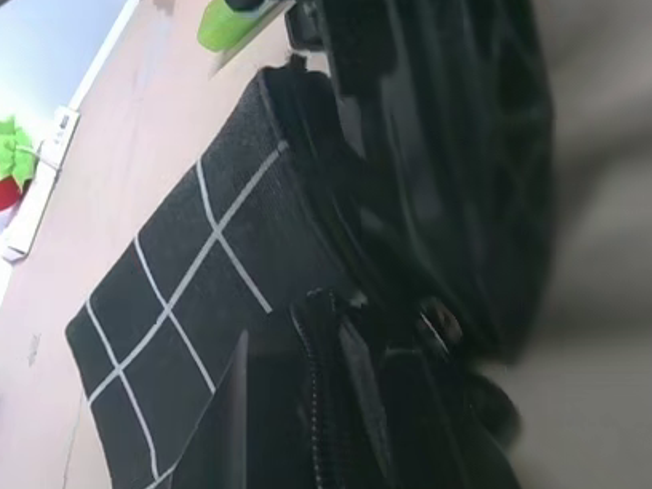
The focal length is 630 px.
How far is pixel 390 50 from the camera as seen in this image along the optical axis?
9.9 centimetres

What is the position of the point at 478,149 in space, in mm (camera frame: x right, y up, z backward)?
(22, 14, -97)

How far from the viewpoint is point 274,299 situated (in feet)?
0.418

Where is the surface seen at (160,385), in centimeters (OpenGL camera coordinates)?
(-4.5, -3.8, -16.5)

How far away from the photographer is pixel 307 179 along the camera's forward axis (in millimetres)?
118

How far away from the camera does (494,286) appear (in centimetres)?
10.3

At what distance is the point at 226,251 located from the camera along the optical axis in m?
0.140

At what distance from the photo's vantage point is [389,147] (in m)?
0.103

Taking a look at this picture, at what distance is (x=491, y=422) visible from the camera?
4.33 inches

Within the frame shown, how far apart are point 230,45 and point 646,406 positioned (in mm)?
282

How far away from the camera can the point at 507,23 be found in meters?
0.096

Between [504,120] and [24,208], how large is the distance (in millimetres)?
706

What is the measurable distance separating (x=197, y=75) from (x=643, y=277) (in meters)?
0.312

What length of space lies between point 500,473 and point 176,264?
0.106 meters

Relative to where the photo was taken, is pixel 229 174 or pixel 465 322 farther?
pixel 229 174

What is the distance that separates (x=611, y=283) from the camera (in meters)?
0.107

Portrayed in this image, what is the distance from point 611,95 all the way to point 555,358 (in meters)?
0.053

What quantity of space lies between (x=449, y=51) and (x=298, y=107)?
37 millimetres

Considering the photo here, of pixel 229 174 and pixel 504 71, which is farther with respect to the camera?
pixel 229 174

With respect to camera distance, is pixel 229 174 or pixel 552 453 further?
pixel 229 174

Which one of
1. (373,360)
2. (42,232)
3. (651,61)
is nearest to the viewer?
(373,360)

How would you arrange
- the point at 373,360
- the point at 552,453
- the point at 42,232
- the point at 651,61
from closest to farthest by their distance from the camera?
the point at 373,360 → the point at 552,453 → the point at 651,61 → the point at 42,232

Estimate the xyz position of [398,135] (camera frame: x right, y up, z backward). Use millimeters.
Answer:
(11, 17, -101)
